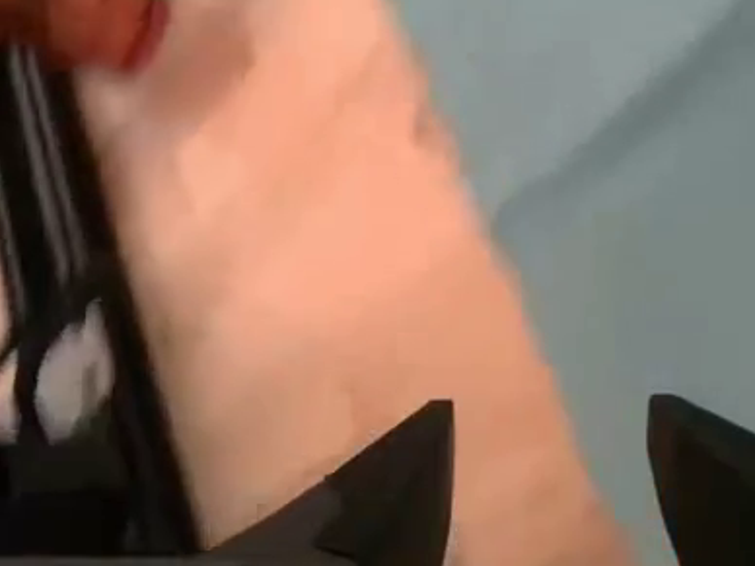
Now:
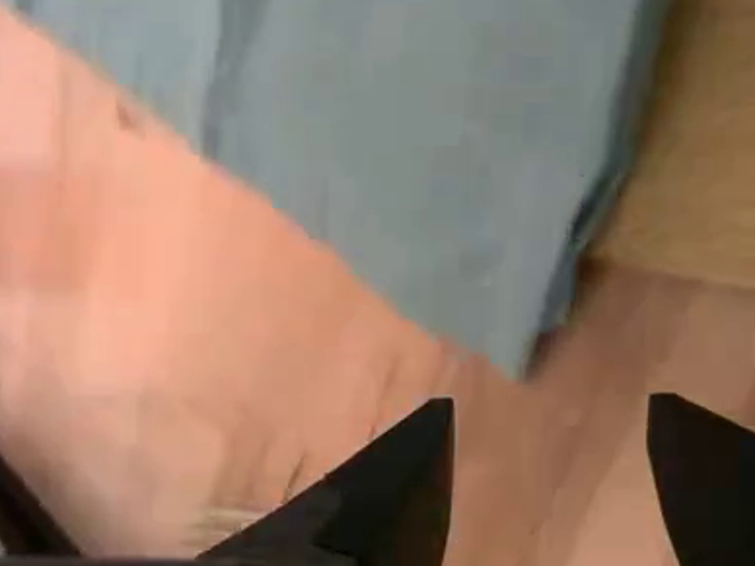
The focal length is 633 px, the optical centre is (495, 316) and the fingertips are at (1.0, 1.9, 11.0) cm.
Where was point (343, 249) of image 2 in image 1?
[557, 375]
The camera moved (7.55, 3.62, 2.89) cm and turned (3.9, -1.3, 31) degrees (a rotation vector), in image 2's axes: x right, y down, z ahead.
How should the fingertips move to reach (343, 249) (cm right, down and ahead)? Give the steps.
Match in image 1: (557, 375)
Lens distortion: small
With the camera's turn undone = (557, 375) rotated by (-3.9, 1.3, -31) degrees = (605, 372)
Shift in x = 605 - 343 = 262 px
Pixels from centre = 605 - 495 = 110 px
Depth = (focal length * move right - pixels from centre * move ahead) / shift = (633 * 7.55 - 110 * 2.89) / 262 = (4779.15 - 317.9) / 262 = 4461.25 / 262 = 17.0 cm
Right of the camera = (x - centre x) * depth / focal length = (343 - 495) * 17.0 / 633 = -4.1 cm
Down from the camera = (y - centre y) * depth / focal length = (249 - 316) * 17.0 / 633 = -1.8 cm
Offset = (right, down, depth) - fingertips = (-4.1, -1.8, 17.0) - (1.0, 1.9, 11.0) = (-5.1, -3.7, 6.0) cm
Would the fingertips close on that exact spot? no
